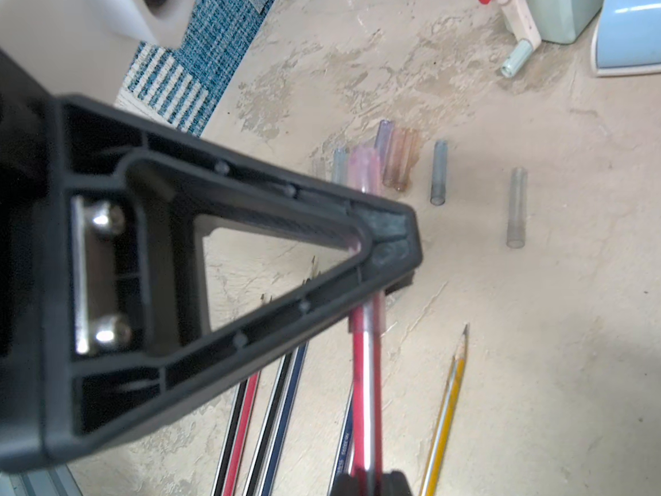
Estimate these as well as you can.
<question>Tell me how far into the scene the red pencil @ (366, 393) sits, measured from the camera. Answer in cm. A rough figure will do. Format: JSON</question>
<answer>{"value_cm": 10}</answer>
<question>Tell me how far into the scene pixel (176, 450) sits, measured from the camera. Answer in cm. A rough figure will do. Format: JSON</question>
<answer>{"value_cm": 31}</answer>
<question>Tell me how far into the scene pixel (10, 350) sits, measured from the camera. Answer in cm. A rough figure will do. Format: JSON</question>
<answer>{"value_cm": 8}</answer>
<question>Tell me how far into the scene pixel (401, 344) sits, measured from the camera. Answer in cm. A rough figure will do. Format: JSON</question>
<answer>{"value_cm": 23}</answer>
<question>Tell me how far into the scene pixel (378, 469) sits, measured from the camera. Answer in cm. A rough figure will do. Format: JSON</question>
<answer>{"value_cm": 9}</answer>
